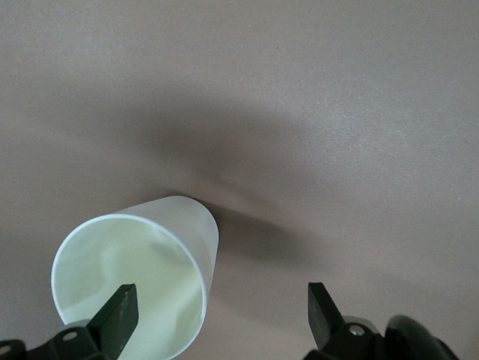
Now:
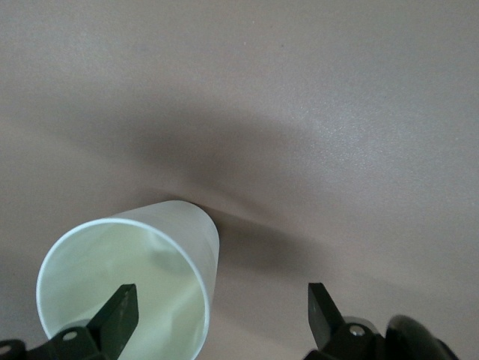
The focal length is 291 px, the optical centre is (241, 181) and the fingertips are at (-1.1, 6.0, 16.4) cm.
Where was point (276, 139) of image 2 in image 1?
[272, 137]
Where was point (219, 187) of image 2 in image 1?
[219, 183]
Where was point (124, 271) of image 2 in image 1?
[129, 263]
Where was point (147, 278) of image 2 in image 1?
[150, 269]
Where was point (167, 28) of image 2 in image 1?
[167, 33]
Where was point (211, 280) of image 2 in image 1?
[209, 274]
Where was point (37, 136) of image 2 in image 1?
[47, 135]
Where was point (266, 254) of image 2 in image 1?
[264, 246]
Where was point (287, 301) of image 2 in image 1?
[285, 289]
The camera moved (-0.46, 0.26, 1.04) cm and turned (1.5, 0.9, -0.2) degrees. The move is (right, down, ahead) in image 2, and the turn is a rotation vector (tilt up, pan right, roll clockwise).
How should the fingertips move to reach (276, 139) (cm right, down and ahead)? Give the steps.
Match in image 1: (272, 137)
Lens distortion: small
With the camera's turn undone = (272, 137) rotated by (-1.5, -0.9, 0.2) degrees = (267, 145)
Parallax in x = 267 - 276 = -9 px, too small to triangulate
Depth by eye ≈ 18.0 cm
Right of the camera = (x - centre x) × depth / focal length = (276 - 241) × 18.0 / 291 = 2.2 cm
Down from the camera = (y - centre y) × depth / focal length = (139 - 181) × 18.0 / 291 = -2.6 cm
Offset = (right, down, depth) - fingertips = (2.2, -2.6, 18.0) - (-1.1, 6.0, 16.4) = (3.3, -8.6, 1.6) cm
Is that point where the fingertips would close? no
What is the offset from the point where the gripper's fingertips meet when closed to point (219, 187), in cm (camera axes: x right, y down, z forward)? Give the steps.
Match in image 1: (219, 183)
Lens distortion: small
With the camera's turn undone = (219, 183) rotated by (-1.5, -0.9, 0.2) degrees = (214, 191)
Parallax in x = 214 - 219 = -5 px, too small to triangulate
Depth by eye ≈ 18.8 cm
Right of the camera = (x - centre x) × depth / focal length = (219 - 241) × 18.8 / 291 = -1.4 cm
Down from the camera = (y - centre y) × depth / focal length = (187 - 181) × 18.8 / 291 = 0.4 cm
Offset = (right, down, depth) - fingertips = (-1.4, 0.4, 18.8) - (-1.1, 6.0, 16.4) = (-0.3, -5.6, 2.4) cm
Is that point where the fingertips would close? no
